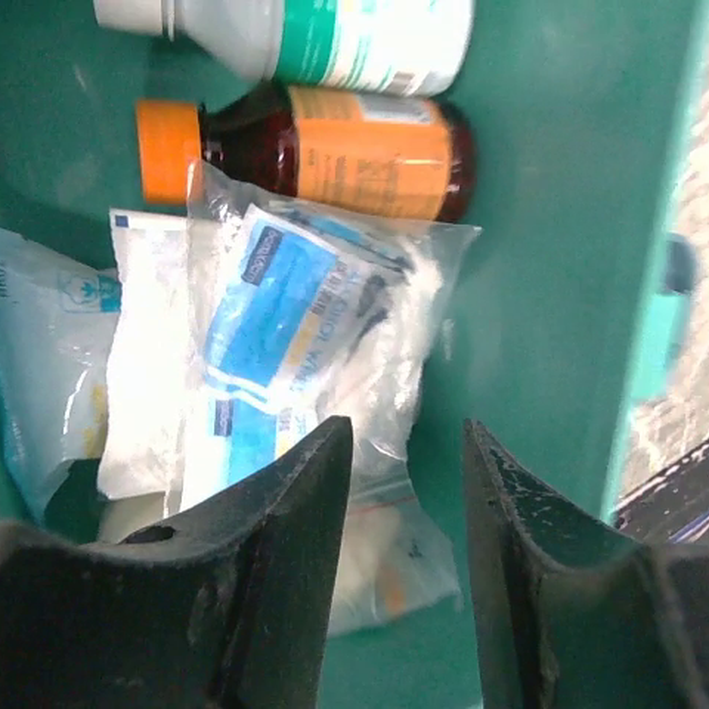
What's the forward offset of the green label from the fingertips along the tool axis in inches?
It's 3.3 inches.
Are you pointing at the orange cap closely enough that the miss is under 1.5 inches? Return a boolean.
False
For the white bottle at (398, 48), what's the left/right correction for the gripper in inches?
Approximately 0.4 inches left.
Work out how far left or right the green label is from the claw. (Unit: inches)
That's 1.3 inches left.
What advance is still needed to bring the fingertips level with the orange cap in inches?
2.6 inches more.
